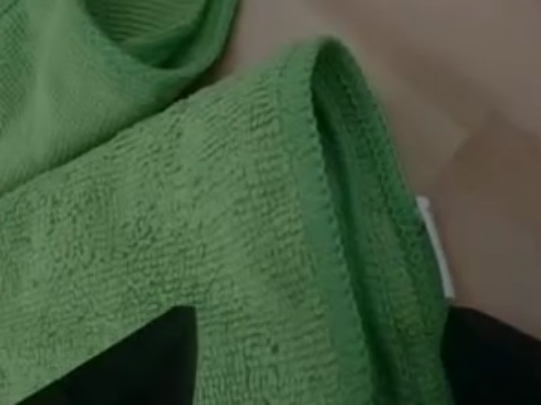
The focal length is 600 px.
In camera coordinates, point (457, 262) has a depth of 11.3 cm.
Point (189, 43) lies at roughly 15.7 cm from the camera.
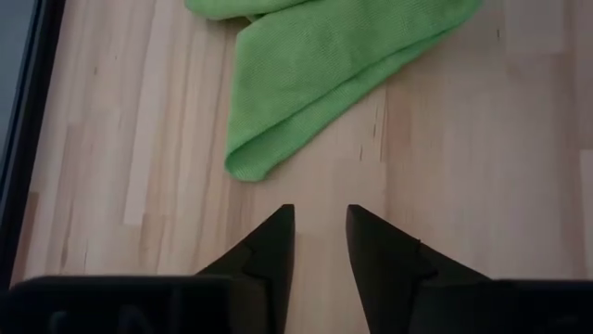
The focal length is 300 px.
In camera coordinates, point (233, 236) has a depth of 26.9 cm.
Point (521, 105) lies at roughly 23.6 cm from the camera.
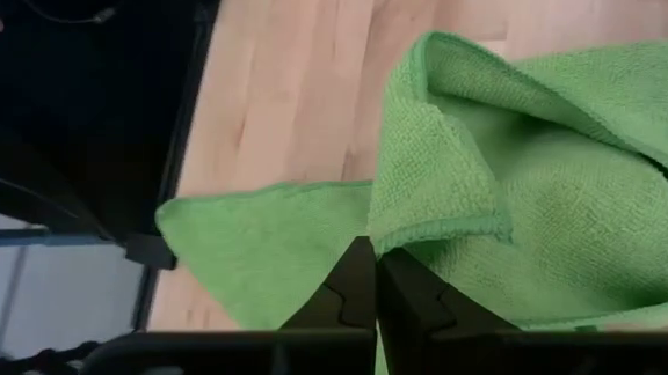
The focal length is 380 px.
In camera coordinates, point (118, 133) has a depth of 34.6 cm.
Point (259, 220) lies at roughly 27.5 cm from the camera.
